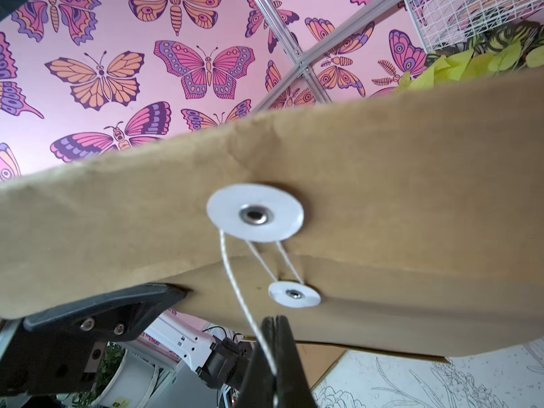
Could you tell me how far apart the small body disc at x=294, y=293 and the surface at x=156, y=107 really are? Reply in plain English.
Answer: Somewhere around 0.746 meters.
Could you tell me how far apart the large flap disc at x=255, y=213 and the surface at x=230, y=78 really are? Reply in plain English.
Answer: Somewhere around 0.802 meters.
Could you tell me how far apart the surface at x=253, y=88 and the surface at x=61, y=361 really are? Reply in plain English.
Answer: Somewhere around 0.790 meters.
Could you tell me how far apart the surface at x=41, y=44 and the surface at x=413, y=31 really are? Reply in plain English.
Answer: Somewhere around 0.894 meters.
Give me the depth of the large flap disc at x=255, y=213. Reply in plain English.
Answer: Approximately 0.058 meters.
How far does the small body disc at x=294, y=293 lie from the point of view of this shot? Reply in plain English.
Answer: It's 0.109 meters away.
